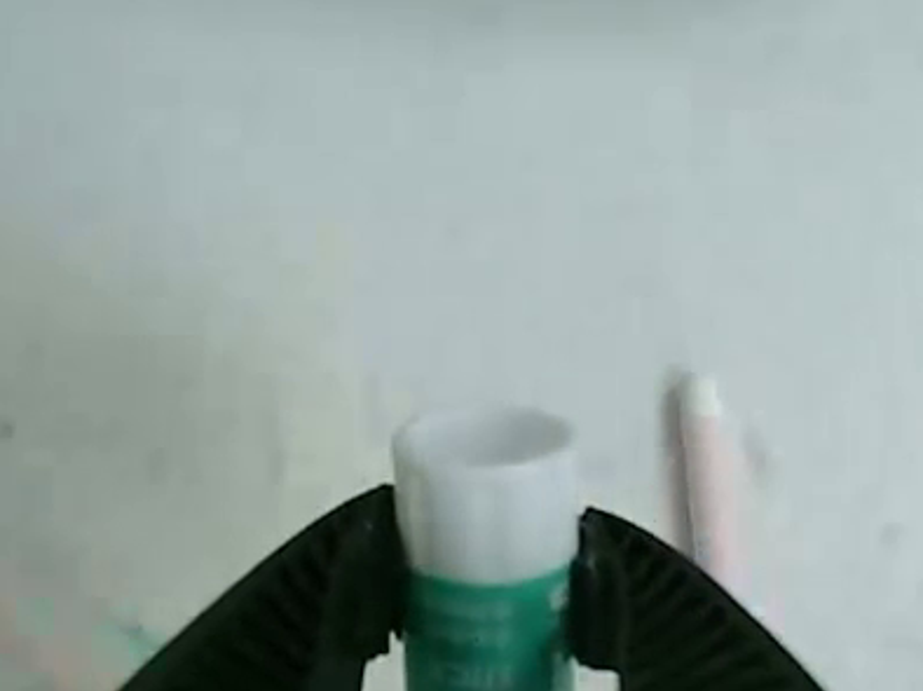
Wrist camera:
Q1. Does the white cap at pixel <483, 481> fit in 10 millimetres of space side to side? Answer yes or no.
A1. no

Q2. What's the length of the vector from the white pen at pixel <708, 464> to the white cap at pixel <483, 481>? Tell me briefly.
A2. That's roughly 228 millimetres.

Q3. Of the two, the white pen at pixel <708, 464> and the white cap at pixel <483, 481>, which is closest to the camera? Tell me briefly.
A3. The white cap is closer to the camera.

